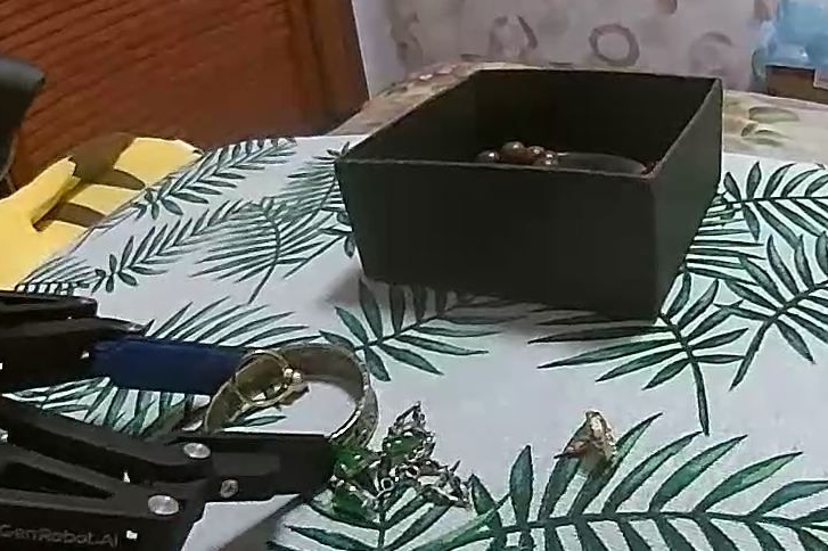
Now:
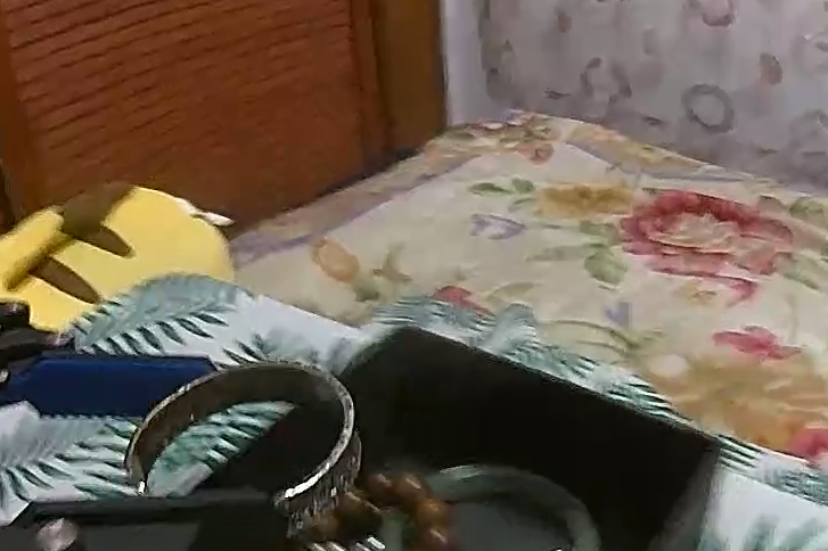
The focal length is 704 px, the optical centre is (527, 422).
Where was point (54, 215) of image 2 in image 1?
[66, 163]
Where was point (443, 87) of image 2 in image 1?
[360, 62]
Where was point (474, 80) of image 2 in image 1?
[385, 54]
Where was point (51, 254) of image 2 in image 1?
[67, 198]
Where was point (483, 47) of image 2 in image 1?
[392, 23]
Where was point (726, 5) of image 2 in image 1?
out of view
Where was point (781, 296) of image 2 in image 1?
hidden
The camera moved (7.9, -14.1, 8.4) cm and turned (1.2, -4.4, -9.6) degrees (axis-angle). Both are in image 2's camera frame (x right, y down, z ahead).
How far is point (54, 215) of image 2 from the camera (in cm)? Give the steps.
Same point in image 1: (66, 163)
Lens distortion: too large to triangulate
Depth by eye ≈ 58.6 cm
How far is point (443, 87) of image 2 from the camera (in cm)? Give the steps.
Same point in image 1: (360, 62)
Lens distortion: too large to triangulate
Depth by eye ≈ 214.8 cm
